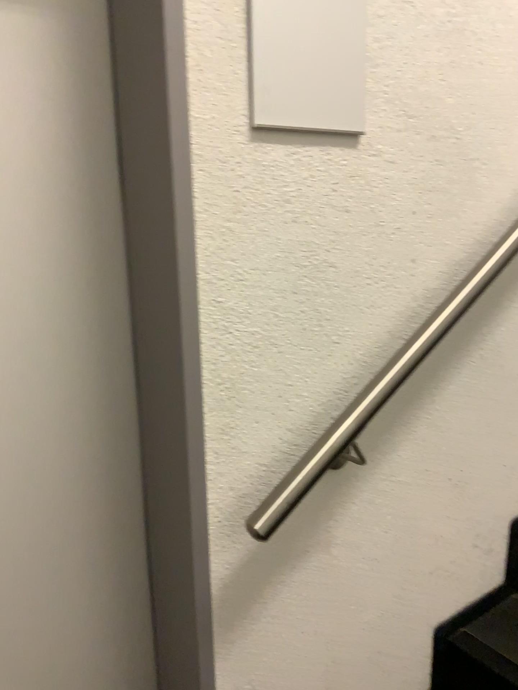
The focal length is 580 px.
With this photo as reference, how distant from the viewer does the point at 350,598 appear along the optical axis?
1.11 meters

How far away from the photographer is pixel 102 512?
0.91 m

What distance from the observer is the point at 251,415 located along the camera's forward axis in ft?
2.88

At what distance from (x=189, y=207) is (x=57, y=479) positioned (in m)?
0.45

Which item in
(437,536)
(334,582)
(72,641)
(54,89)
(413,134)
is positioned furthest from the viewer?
(437,536)

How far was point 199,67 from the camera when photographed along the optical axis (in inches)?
28.8

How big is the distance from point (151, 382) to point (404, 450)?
21.8 inches

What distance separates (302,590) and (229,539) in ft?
0.80

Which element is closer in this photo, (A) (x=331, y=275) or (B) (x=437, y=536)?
(A) (x=331, y=275)

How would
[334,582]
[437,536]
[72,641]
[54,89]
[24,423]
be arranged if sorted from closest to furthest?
1. [54,89]
2. [24,423]
3. [72,641]
4. [334,582]
5. [437,536]

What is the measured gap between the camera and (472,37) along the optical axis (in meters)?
1.01

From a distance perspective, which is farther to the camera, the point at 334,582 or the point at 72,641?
the point at 334,582

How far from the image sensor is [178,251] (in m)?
0.75

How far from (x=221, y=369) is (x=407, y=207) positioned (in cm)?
45

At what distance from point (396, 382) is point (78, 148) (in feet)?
2.08

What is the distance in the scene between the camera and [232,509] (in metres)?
0.86

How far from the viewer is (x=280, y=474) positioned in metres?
0.89

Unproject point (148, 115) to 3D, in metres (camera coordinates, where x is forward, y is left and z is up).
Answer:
(0.77, 0.15, 0.29)

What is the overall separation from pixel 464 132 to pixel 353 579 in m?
0.86

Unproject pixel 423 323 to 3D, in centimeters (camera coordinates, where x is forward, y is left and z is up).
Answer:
(105, -30, 3)

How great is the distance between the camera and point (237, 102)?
781 millimetres

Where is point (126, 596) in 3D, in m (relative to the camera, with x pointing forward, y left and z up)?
(0.97, 0.22, -0.43)

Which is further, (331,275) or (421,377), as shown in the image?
(421,377)
